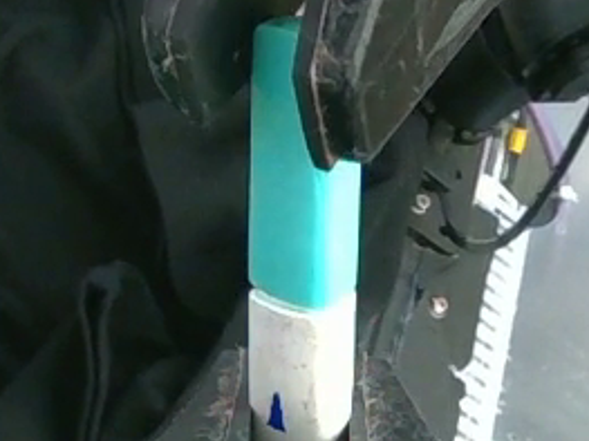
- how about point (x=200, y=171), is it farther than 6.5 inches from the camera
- Yes
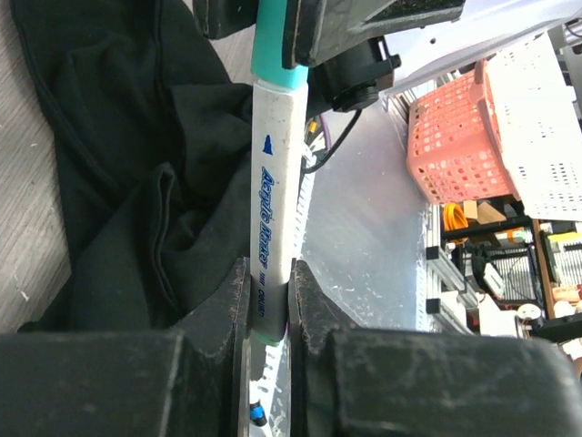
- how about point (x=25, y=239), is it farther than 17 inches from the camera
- No
